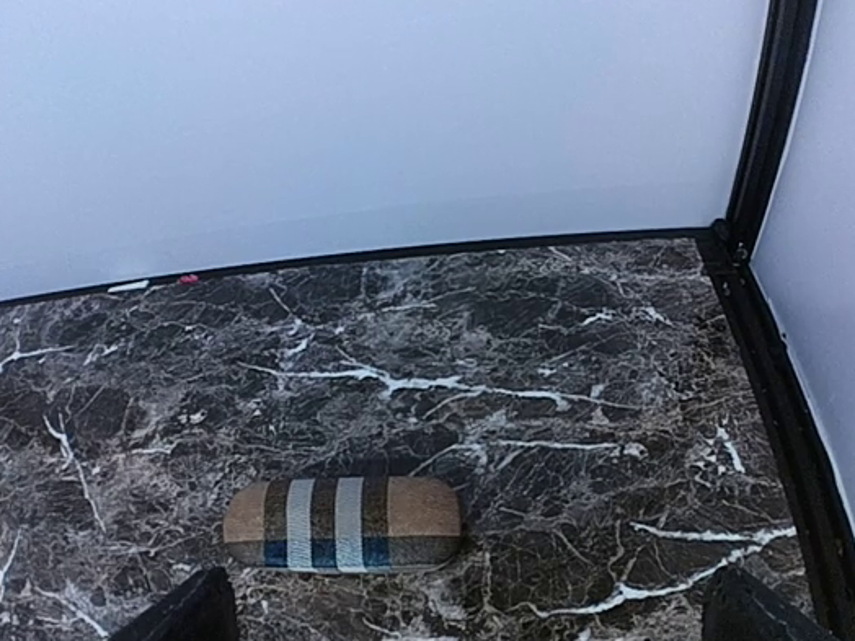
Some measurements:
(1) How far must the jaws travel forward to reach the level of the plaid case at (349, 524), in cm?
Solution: approx. 17.5cm
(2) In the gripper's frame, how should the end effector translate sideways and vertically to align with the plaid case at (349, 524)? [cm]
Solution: 7.3cm left, 16.0cm down
